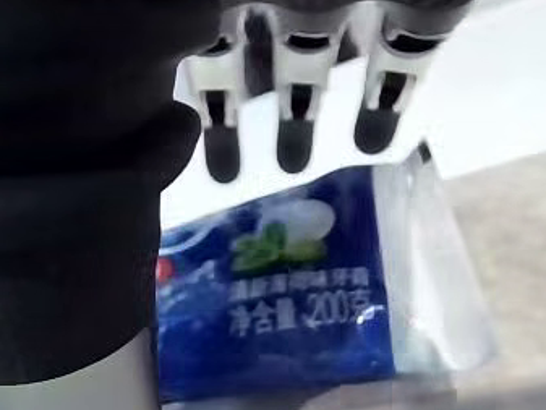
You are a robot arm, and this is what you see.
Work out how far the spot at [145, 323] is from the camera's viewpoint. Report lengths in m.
0.068 meters
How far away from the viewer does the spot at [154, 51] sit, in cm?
5.3 centimeters
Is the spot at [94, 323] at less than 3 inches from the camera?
yes
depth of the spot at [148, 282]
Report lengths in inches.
2.6 inches
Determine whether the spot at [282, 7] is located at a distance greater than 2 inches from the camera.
yes
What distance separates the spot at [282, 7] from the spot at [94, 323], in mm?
72 millimeters
